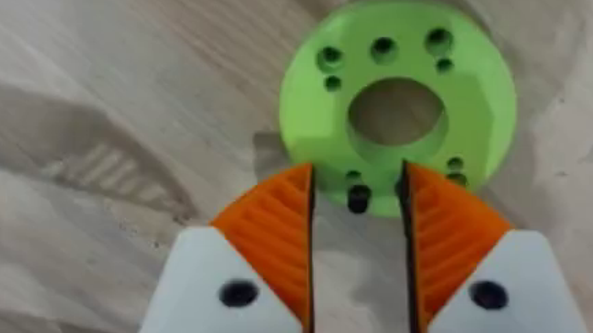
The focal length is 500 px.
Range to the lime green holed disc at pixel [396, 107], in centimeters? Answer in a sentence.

The lime green holed disc at pixel [396, 107] lies at roughly 21 cm from the camera.

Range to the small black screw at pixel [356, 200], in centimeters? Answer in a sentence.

The small black screw at pixel [356, 200] lies at roughly 20 cm from the camera.

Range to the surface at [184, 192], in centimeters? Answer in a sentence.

The surface at [184, 192] lies at roughly 24 cm from the camera.

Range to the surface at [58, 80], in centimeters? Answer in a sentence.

The surface at [58, 80] lies at roughly 22 cm from the camera.

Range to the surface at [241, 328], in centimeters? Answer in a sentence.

The surface at [241, 328] lies at roughly 11 cm from the camera.

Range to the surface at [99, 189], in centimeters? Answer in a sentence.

The surface at [99, 189] lies at roughly 24 cm from the camera.

